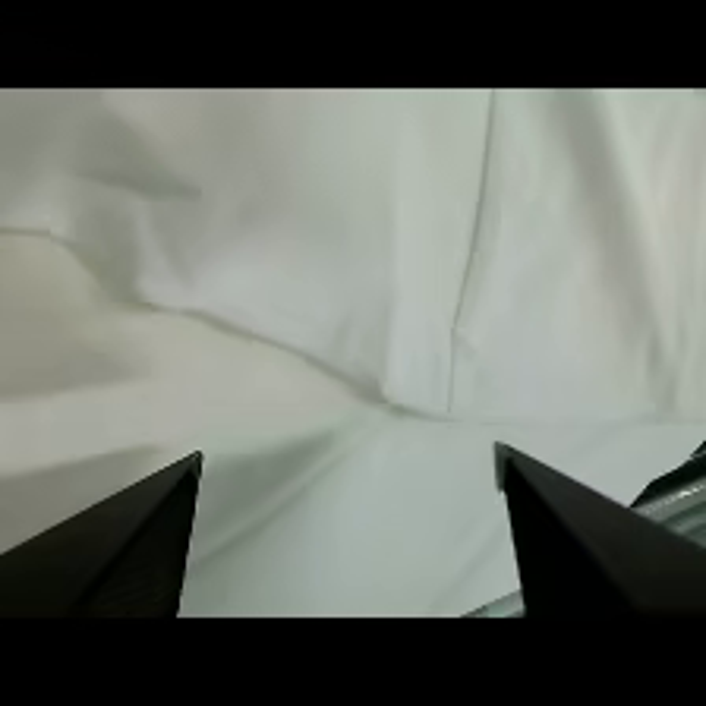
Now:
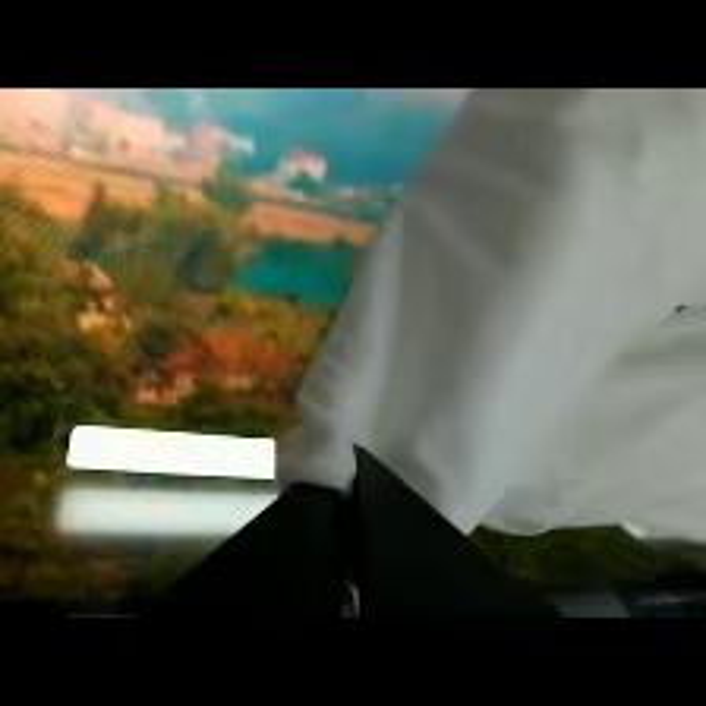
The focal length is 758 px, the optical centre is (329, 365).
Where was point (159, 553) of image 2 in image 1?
out of view
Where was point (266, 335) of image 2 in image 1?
out of view
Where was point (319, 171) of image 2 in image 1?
out of view
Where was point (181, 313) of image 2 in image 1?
out of view
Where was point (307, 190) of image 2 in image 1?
out of view
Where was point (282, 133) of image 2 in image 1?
out of view
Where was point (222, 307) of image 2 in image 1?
out of view
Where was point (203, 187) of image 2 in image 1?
out of view
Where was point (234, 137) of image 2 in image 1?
out of view
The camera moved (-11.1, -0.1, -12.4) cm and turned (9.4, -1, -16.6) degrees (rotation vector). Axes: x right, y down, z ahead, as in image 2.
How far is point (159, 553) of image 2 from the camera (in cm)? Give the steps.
Match in image 1: out of view, so can't triangulate
Depth ~ 27.2 cm
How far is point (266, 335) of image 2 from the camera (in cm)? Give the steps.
Match in image 1: out of view, so can't triangulate
Depth ~ 25.0 cm
